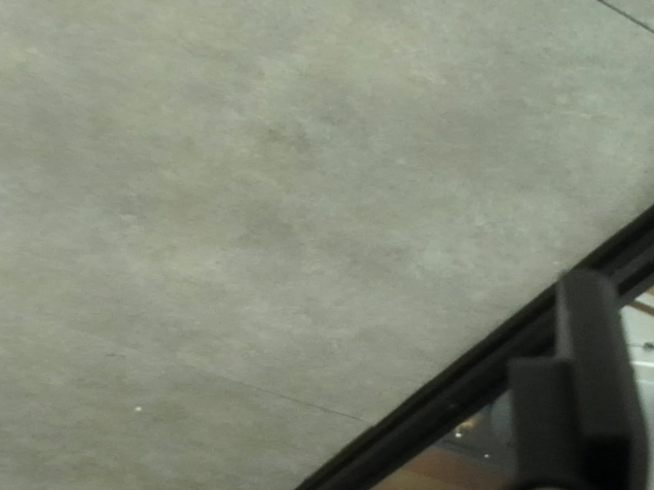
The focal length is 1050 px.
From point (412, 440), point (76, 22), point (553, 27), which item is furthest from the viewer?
point (412, 440)

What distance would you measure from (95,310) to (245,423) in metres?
0.120

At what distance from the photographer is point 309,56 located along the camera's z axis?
372 mm

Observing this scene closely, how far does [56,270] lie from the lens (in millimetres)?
508

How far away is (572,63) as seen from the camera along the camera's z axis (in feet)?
1.149

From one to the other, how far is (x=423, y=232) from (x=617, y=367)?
1.061 ft

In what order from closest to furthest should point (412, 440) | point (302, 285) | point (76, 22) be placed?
point (76, 22)
point (302, 285)
point (412, 440)

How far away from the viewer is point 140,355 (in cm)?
56.0

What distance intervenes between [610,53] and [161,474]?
0.440 m

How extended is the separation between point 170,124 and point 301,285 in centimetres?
10.7

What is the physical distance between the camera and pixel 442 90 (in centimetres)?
37.2

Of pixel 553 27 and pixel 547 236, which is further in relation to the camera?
pixel 547 236

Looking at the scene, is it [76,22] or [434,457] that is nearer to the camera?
[76,22]

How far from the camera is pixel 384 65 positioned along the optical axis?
36.8 cm

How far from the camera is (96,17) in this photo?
0.375 meters

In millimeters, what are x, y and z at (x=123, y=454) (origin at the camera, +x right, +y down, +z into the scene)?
(-120, 127, 661)

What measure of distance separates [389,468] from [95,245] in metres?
0.210

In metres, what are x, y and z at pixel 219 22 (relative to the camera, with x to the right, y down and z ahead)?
(-0.034, -0.074, 0.367)

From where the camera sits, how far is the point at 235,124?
0.408 meters

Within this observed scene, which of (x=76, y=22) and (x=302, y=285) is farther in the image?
(x=302, y=285)

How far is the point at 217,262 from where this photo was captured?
0.481 meters

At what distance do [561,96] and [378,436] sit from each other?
10.79 inches

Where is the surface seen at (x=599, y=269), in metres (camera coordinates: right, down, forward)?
(0.114, 0.010, 0.430)
